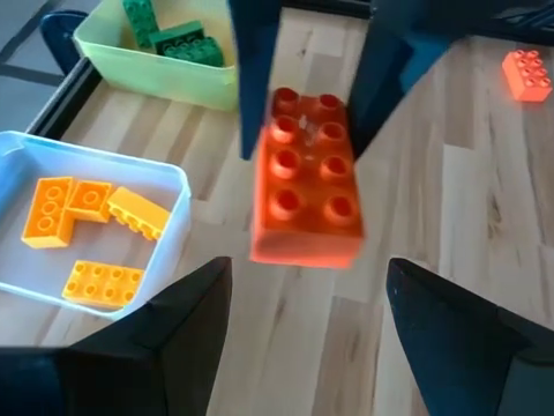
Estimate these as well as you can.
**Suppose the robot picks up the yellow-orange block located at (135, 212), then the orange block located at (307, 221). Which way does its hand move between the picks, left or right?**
right

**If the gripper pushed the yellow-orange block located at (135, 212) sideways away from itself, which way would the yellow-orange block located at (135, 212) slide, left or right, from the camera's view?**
left

